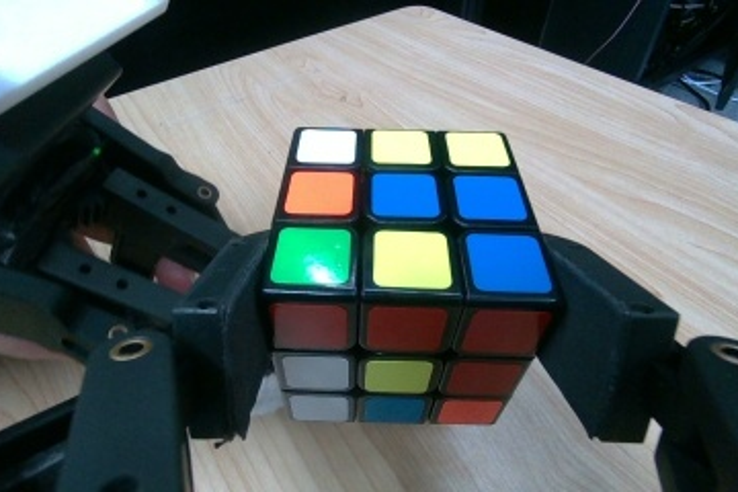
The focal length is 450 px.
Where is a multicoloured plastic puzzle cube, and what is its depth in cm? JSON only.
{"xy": [413, 292], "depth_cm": 7.7}
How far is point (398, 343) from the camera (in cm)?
8.5
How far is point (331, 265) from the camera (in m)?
0.08
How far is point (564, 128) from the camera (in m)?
0.33
